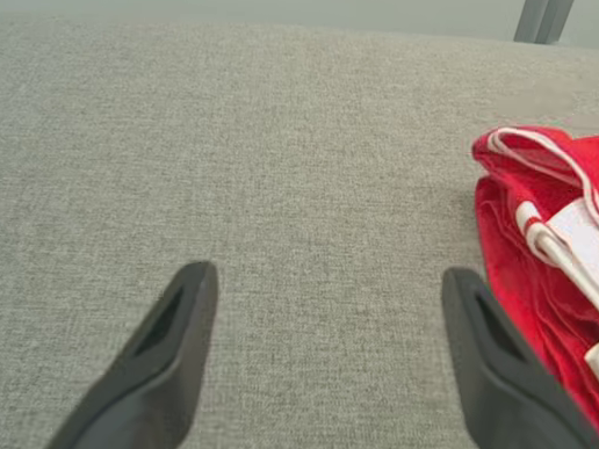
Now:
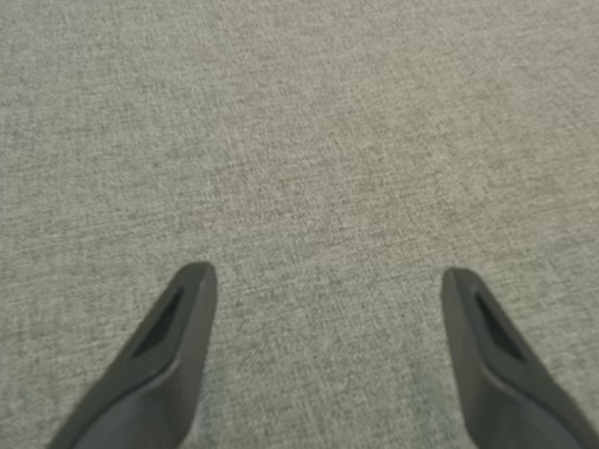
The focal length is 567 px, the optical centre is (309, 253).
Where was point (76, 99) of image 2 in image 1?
[336, 134]
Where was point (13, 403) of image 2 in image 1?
[305, 270]
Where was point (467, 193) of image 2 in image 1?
hidden
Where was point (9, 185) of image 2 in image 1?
[301, 171]
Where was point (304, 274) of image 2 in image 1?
[461, 249]
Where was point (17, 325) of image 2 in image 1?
[307, 238]
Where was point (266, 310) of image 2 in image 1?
[438, 261]
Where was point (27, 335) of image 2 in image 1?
[312, 243]
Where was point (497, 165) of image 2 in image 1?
hidden
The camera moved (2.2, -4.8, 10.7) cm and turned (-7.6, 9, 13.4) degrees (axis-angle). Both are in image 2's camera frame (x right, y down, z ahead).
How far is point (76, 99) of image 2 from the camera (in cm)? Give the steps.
Same point in image 1: (336, 134)
Lens distortion: small
Without the rotation = (336, 134) rotated by (7.6, -9, -13.4) degrees = (208, 59)
Disparity in x = 208 - 76 = 132 px
Pixels from centre = 208 - 309 = -101 px
Depth = (focal length * move right - pixels from centre * move ahead) / disparity = (567 * 2.2 - (-101) * 10.7) / 132 = (1247.4 - (-1080.7)) / 132 = 2328.1 / 132 = 17.6 cm
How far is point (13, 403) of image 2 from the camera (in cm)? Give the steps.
Same point in image 1: (305, 270)
Lens distortion: small
Without the rotation = (305, 270) rotated by (7.6, -9, -13.4) degrees = (211, 206)
Disparity in x = 211 - 13 = 198 px
Pixels from centre = 211 - 309 = -98 px
Depth = (focal length * move right - pixels from centre * move ahead) / disparity = (567 * 2.2 - (-98) * 10.7) / 198 = (1247.4 - (-1048.6)) / 198 = 2296 / 198 = 11.6 cm
